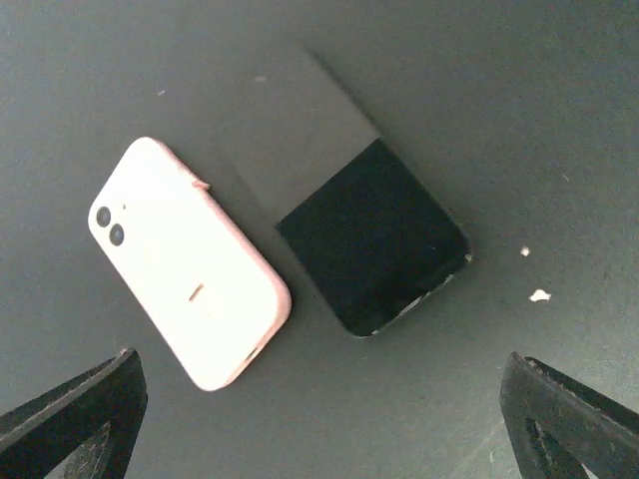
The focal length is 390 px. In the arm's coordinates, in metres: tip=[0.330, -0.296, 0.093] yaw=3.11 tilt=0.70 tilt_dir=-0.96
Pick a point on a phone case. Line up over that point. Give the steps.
Phone case: at (214, 298)
Where the gripper would land: (414, 333)
Gap right in the picture ~ -0.105 m
Gap up in the picture ~ 0.013 m
Picture right, in the arm's axes = (cos(yaw), sin(yaw)) = (cos(3.11), sin(3.11)) = (-1.000, 0.032)
Picture up, in the arm's axes = (-sin(yaw), cos(yaw)) = (-0.032, -1.000)
Move = gap right * picture right + gap up * picture up = -0.105 * (-1.000, 0.032) + 0.013 * (-0.032, -1.000) = (0.105, -0.016) m
Goal = tip + move = (0.330, -0.296) + (0.105, -0.016) = (0.435, -0.312) m
Distance to move = sqrt(0.105**2 + (-0.016)**2) = 0.106 m
Already lined up (within 0.02 m)? 0.106 >= 0.02, so no
